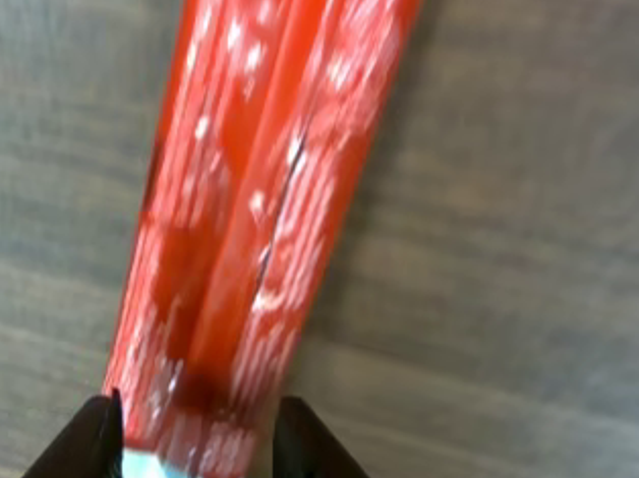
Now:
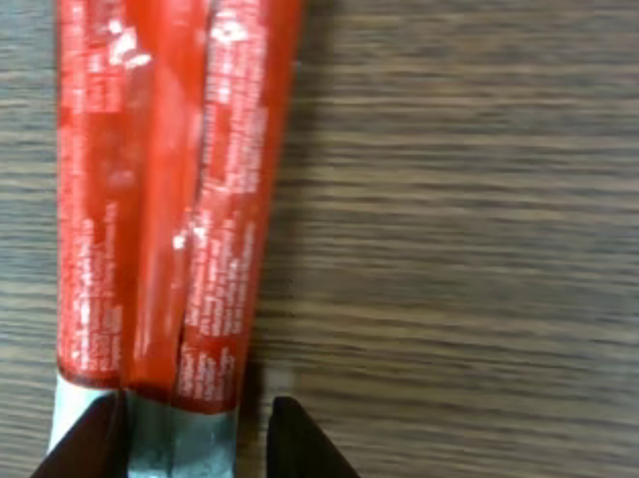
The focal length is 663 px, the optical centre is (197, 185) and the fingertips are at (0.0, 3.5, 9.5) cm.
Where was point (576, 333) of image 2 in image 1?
[521, 404]
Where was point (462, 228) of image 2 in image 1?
[447, 305]
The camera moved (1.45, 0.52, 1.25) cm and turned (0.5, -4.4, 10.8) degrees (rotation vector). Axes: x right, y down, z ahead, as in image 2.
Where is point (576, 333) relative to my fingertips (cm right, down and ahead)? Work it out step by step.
In image 1: (521, 404)
Lens distortion: small
Corrected for the turn = (521, 404) rotated by (-0.5, 4.4, -10.8) degrees = (626, 348)
Parallax in x = 626 − 576 = 50 px
Pixels from centre = 626 − 197 = 429 px
Depth = (focal length × move right − pixels from centre × move ahead) ÷ parallax = (663 × 1.45 − 429 × 1.25) ÷ 50 = (961.35 − 536.25) ÷ 50 = 425.1 ÷ 50 = 8.5 cm
Right of the camera = (x − centre x) × depth ÷ focal length = (576 − 197) × 8.5 ÷ 663 = 4.9 cm
Down from the camera = (y − centre y) × depth ÷ focal length = (333 − 185) × 8.5 ÷ 663 = 1.9 cm
Offset = (right, down, depth) − fingertips = (4.9, 1.9, 8.5) − (0.0, 3.5, 9.5) = (4.9, -1.6, -1.0) cm
Would the fingertips close on that exact spot? no
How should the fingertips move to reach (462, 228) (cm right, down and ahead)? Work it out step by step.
In image 1: (447, 305)
Lens distortion: small
Corrected for the turn = (447, 305) rotated by (-0.5, 4.4, -10.8) degrees = (527, 260)
Parallax in x = 527 − 462 = 65 px
Pixels from centre = 527 − 197 = 330 px
Depth = (focal length × move right − pixels from centre × move ahead) ÷ parallax = (663 × 1.45 − 330 × 1.25) ÷ 65 = (961.35 − 412.5) ÷ 65 = 548.85 ÷ 65 = 8.4 cm
Right of the camera = (x − centre x) × depth ÷ focal length = (462 − 197) × 8.4 ÷ 663 = 3.4 cm
Down from the camera = (y − centre y) × depth ÷ focal length = (228 − 185) × 8.4 ÷ 663 = 0.5 cm
Offset = (right, down, depth) − fingertips = (3.4, 0.5, 8.4) − (0.0, 3.5, 9.5) = (3.4, -3.0, -1.1) cm
Would the fingertips close on that exact spot? no
